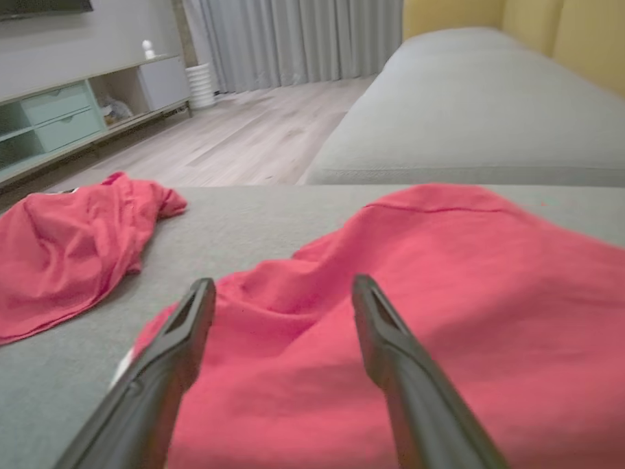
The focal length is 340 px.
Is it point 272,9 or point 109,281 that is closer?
point 109,281

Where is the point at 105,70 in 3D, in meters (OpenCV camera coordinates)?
(-1.402, -1.117, 2.236)

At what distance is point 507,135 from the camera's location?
542 mm

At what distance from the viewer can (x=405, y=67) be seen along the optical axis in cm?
120.2

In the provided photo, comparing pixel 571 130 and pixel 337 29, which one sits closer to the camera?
pixel 571 130

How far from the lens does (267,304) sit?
172 millimetres

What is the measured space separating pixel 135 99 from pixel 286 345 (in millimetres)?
2914

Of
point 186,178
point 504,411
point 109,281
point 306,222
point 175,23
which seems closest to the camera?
point 504,411

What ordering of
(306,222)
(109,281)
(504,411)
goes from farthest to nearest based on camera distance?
(306,222)
(109,281)
(504,411)

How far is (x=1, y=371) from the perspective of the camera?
210 millimetres

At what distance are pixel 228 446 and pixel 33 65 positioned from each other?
2.79 metres

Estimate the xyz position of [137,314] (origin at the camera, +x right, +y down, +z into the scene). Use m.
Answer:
(-0.131, 0.059, 0.239)

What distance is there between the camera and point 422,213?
187 millimetres

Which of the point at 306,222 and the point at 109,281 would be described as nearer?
the point at 109,281

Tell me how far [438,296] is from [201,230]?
10.22 inches

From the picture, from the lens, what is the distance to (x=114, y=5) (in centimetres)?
254.4

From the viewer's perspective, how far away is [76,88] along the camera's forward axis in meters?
1.95

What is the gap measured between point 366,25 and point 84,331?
3668 mm

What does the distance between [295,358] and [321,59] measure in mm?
3798

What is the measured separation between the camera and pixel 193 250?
0.31 meters

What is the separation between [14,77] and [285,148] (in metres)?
1.71

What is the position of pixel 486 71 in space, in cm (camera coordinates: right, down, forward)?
(43.5, -41.1, 92.5)

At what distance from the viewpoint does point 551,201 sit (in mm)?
319
